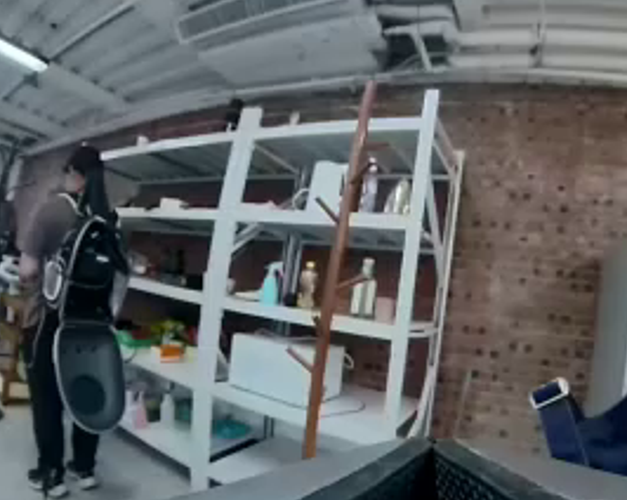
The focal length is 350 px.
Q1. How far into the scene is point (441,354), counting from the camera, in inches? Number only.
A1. 68.4

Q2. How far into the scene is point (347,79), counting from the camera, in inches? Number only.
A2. 85.3

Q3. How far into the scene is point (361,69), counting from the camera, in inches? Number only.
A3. 84.8

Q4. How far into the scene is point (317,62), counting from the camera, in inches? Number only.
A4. 86.0

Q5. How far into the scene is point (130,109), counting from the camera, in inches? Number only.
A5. 150.2

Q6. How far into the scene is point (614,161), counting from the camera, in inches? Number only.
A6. 55.4

